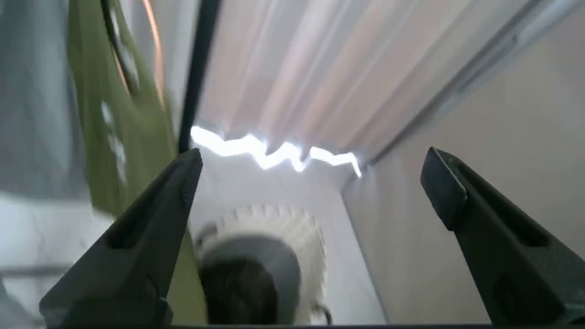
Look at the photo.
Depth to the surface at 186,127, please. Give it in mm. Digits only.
427
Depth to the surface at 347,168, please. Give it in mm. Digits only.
1786
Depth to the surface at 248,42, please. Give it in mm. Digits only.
1033
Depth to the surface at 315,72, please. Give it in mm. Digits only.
1184
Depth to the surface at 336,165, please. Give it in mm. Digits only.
1797
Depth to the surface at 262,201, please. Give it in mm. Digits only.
1423
